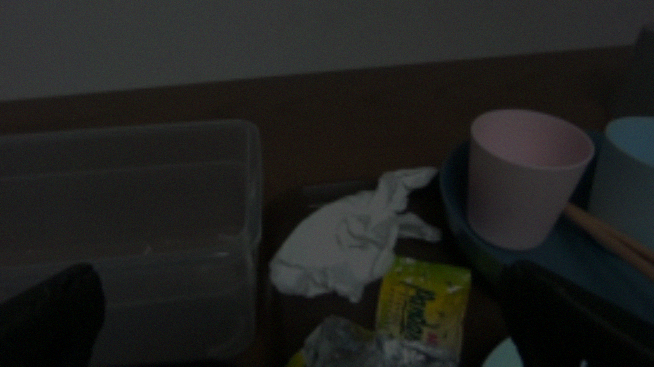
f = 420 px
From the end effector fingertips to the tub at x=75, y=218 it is 29.5 centimetres.
